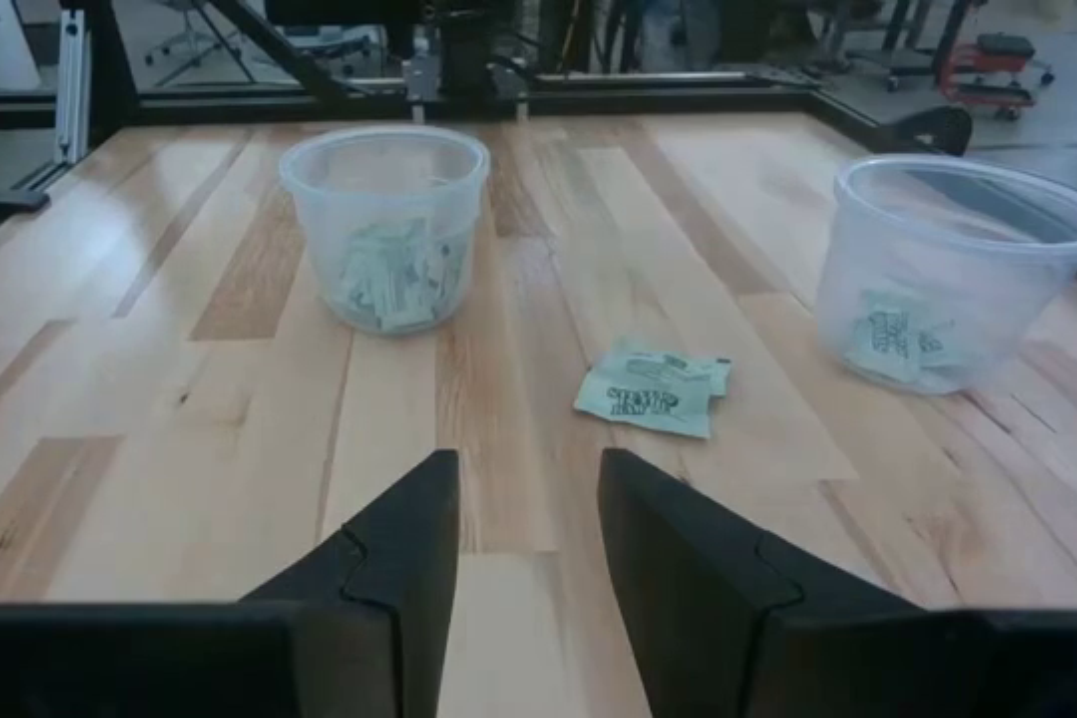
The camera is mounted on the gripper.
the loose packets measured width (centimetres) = 6.2
